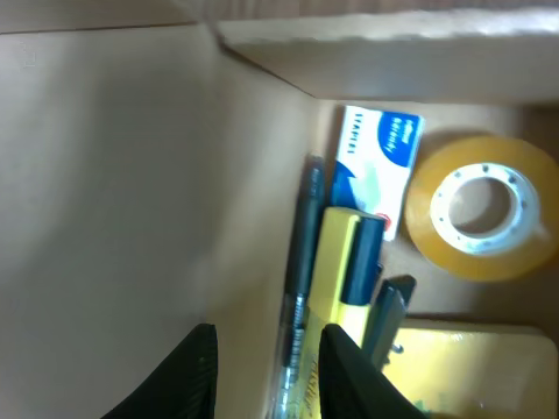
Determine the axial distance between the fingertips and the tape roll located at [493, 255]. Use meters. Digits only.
0.050

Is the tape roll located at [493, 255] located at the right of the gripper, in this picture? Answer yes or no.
Yes

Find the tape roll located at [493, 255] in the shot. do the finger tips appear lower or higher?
Lower

